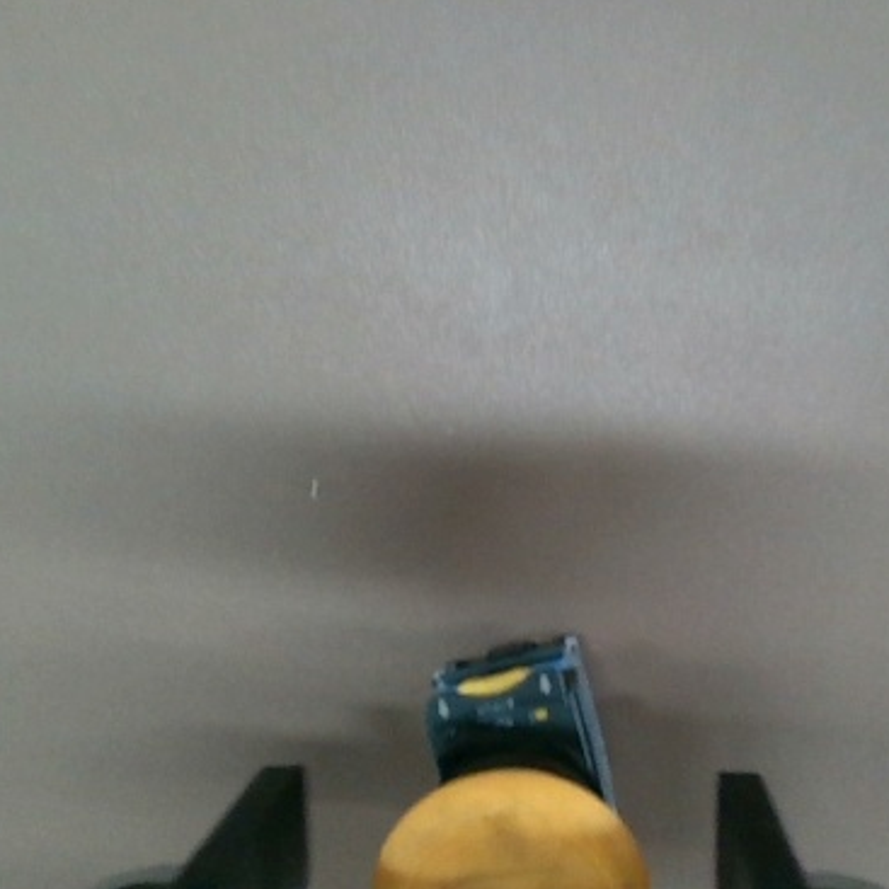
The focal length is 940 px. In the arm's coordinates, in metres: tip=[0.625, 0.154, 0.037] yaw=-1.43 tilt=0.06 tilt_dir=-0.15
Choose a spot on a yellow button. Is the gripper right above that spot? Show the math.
Yellow button: at (512, 880)
Where the gripper would land: (518, 814)
Error right in the picture: about 0.001 m
Error up in the picture: about 0.005 m, after correcting for the viewing angle (in raw pixels, the point is below the landing spot)
Picture right, in the arm's axes = (cos(yaw), sin(yaw)) = (cos(-1.43), sin(-1.43)) = (0.140, -0.990)
Picture up, in the arm's axes = (-sin(yaw), cos(yaw)) = (0.990, 0.140)
Move = error right * picture right + error up * picture up = 0.001 * (0.140, -0.990) + 0.005 * (0.990, 0.140) = (0.005, 0.000) m
Target = tip + move = (0.625, 0.154) + (0.005, 0.000) = (0.630, 0.154) m
Distance to move = sqrt(0.005^2 + 0.000^2) = 0.005 m
Lined up (within 0.02 m)? 0.005 < 0.02, so yes
